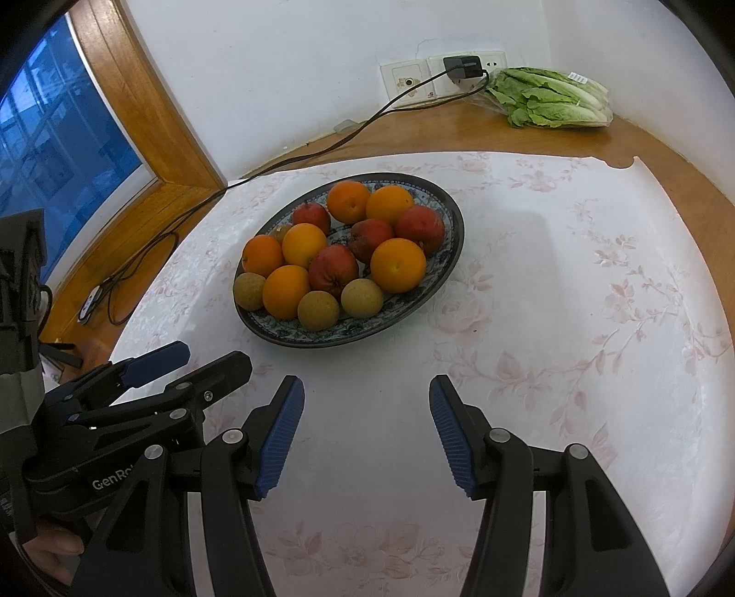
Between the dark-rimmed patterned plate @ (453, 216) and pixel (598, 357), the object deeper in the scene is the dark-rimmed patterned plate @ (453, 216).
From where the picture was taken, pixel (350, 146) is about 363 mm away.
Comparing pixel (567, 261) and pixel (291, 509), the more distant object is pixel (567, 261).
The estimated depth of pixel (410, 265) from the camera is 145 mm.
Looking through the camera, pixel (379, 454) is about 125 mm away.
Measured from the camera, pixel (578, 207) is 174 mm away.
